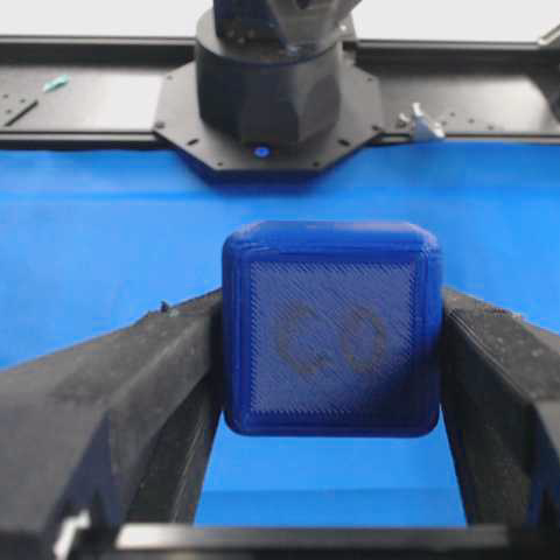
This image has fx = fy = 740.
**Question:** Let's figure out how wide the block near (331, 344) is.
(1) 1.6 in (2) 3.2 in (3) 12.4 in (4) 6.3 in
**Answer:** 1

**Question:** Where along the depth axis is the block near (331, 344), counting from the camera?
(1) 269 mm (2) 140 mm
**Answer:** 2

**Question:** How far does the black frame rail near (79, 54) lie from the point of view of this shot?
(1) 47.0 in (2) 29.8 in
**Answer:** 2

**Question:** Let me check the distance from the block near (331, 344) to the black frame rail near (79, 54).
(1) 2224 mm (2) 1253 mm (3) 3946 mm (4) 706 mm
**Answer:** 4

